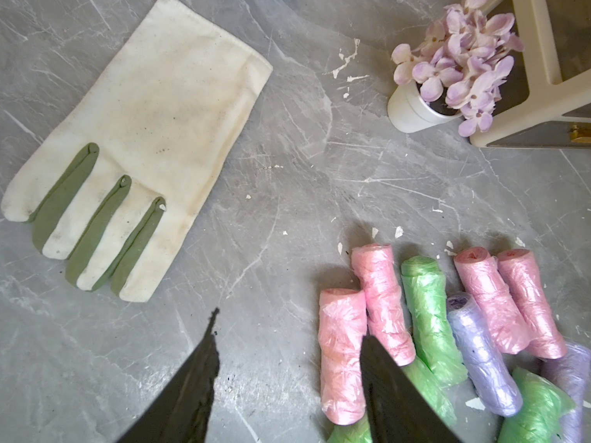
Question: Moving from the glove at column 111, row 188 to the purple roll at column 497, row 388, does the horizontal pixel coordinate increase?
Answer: Yes

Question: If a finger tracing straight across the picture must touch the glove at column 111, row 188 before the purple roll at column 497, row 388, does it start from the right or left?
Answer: Left

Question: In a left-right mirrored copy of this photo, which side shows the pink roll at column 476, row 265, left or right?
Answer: Left

